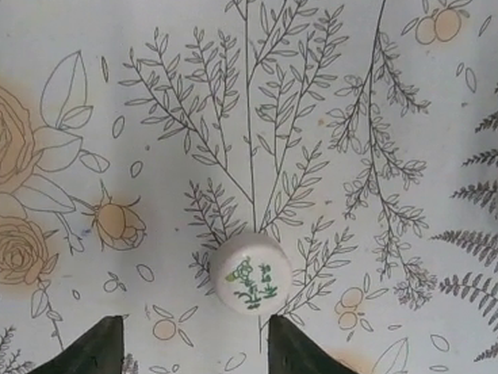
**Question:** Teleop here, how wide is the white cap so I can set the jaws? I need it in cm. Roughly is fine. Just the number.
**Answer:** 3

**Question:** Depth reading at the white cap? I need it in cm. Roughly is fine. Just the number.
**Answer:** 19

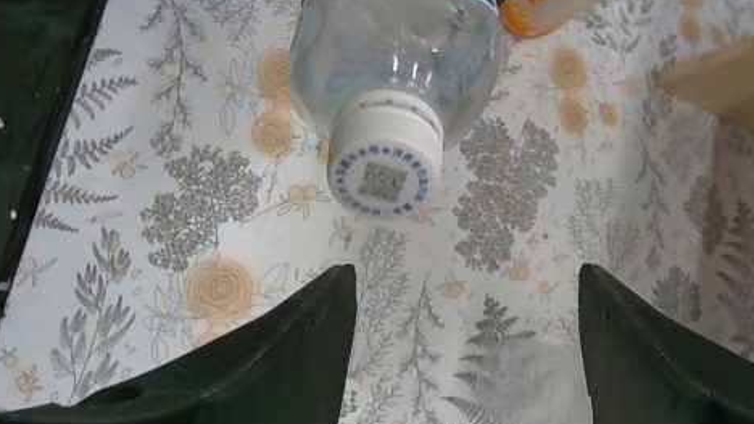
**Question:** Depth reading at the white cap at [385, 134]? I need it in cm. Roughly is fine. Just the number.
**Answer:** 15

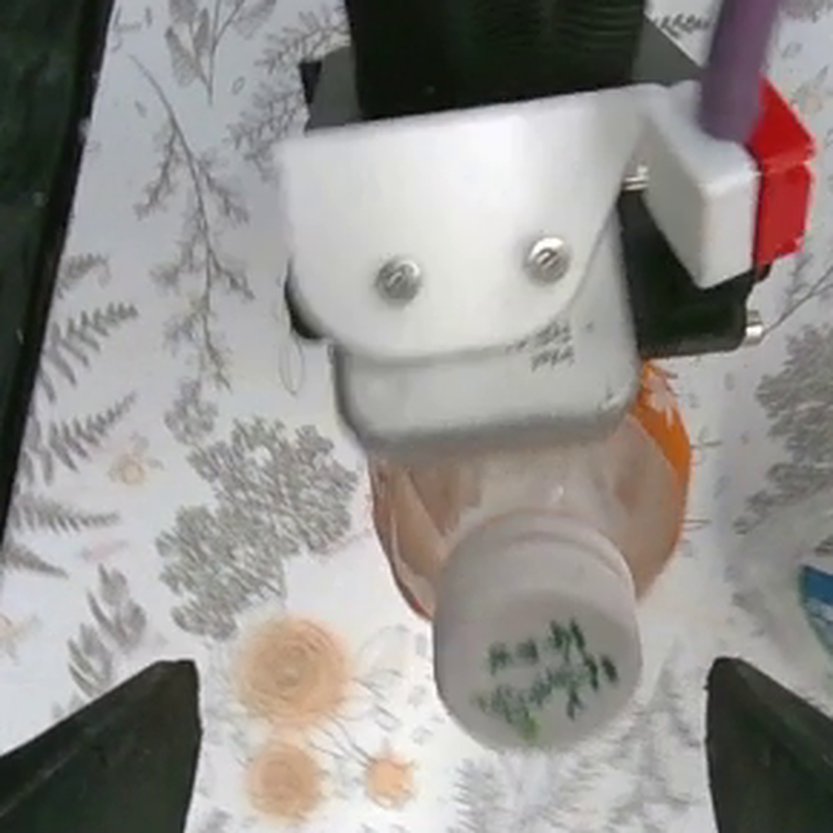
**Question:** Depth reading at the bottle at [527, 550]? I need it in cm. Roughly is fine. Just the number.
**Answer:** 16

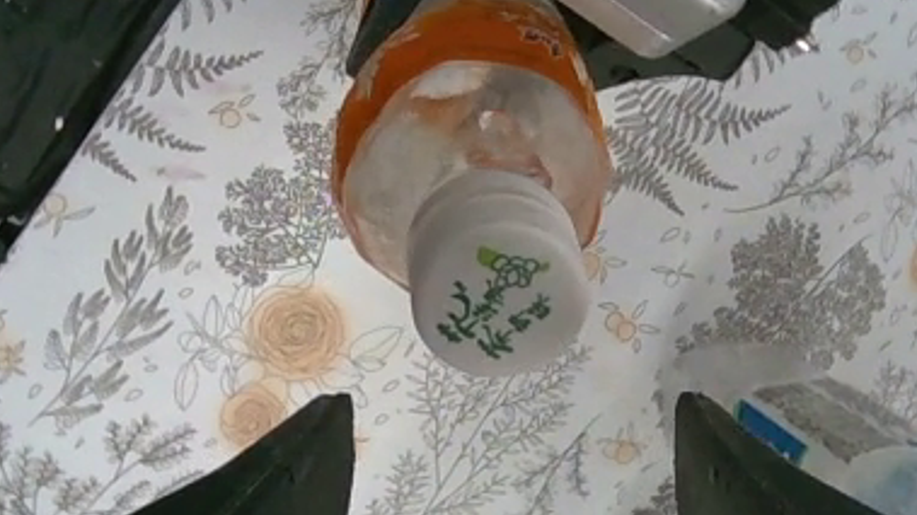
**Question:** Depth reading at the bottle at [468, 160]? I need it in cm. Roughly is fine. Just the number.
**Answer:** 18

